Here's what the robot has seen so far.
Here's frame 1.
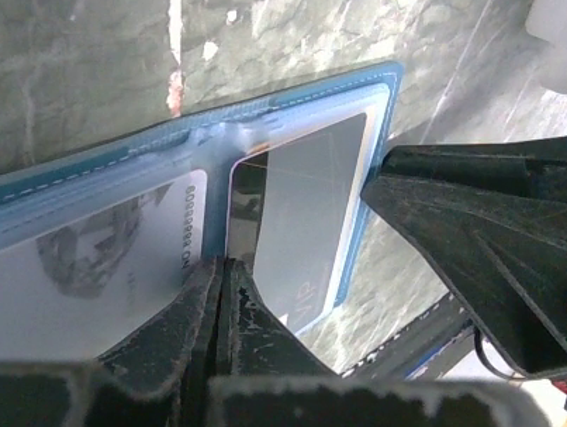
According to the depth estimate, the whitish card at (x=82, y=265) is 12 centimeters from the camera.
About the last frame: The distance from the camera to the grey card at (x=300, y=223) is 18 centimeters.
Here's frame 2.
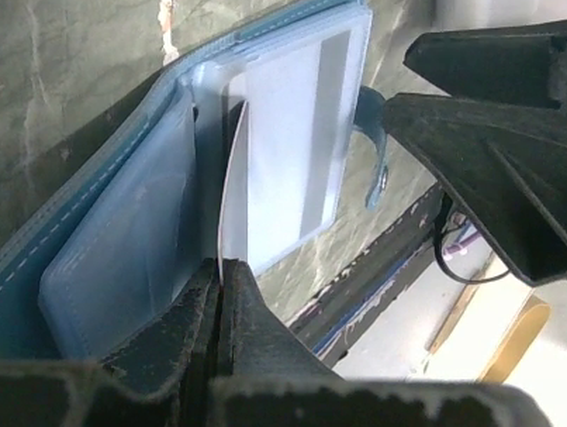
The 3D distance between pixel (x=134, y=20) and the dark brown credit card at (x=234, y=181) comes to 6 centimeters.
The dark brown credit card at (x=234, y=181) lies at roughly 16 centimeters from the camera.
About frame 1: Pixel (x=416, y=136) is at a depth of 21 centimeters.
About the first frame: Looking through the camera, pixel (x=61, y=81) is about 10 centimeters away.
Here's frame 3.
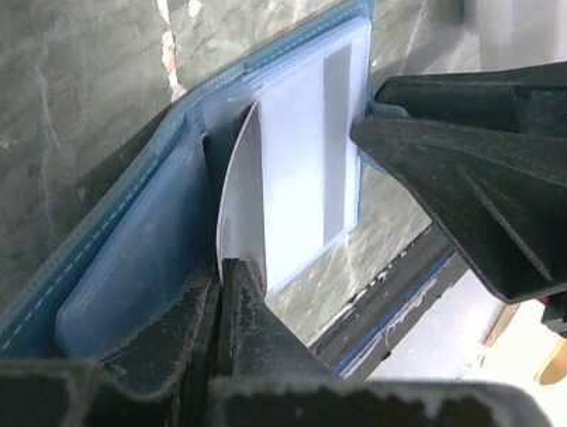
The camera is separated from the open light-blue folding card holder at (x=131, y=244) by 12 centimeters.
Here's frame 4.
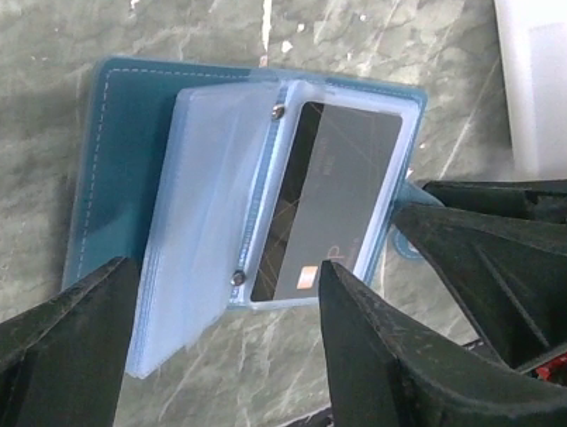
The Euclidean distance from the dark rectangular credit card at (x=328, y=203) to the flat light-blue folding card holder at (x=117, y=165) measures 10 centimeters.
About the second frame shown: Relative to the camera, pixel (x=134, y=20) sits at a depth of 12 centimeters.
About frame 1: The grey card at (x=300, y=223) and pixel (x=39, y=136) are 9 centimeters apart.
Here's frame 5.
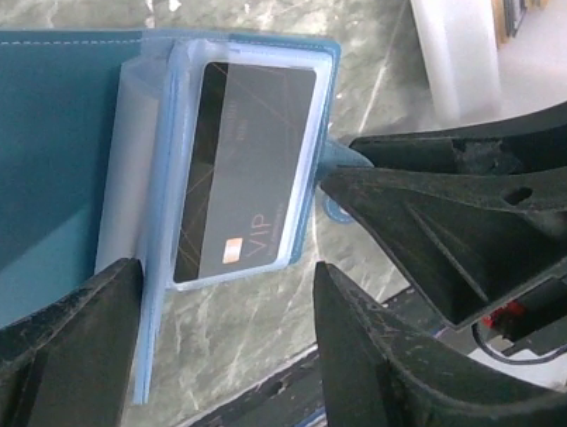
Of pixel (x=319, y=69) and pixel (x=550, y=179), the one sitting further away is pixel (x=319, y=69).
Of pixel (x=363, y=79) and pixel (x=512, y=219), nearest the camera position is pixel (x=512, y=219).
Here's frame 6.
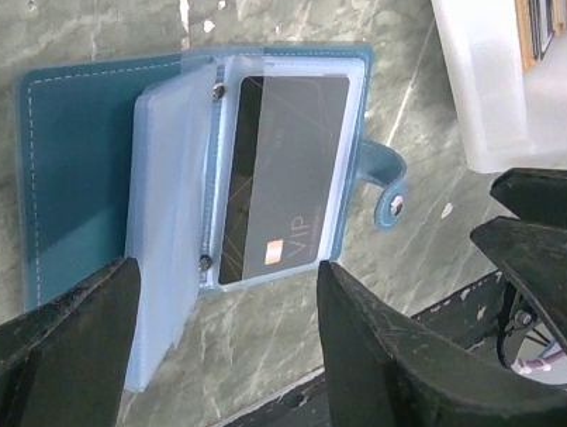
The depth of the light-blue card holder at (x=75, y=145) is 17 centimeters.
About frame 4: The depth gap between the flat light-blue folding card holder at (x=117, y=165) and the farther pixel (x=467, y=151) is 13 centimeters.
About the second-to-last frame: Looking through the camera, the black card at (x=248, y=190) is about 22 centimeters away.
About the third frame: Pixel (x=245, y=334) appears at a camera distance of 9 centimeters.
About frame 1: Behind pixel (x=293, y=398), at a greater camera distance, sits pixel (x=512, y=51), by 20 centimeters.
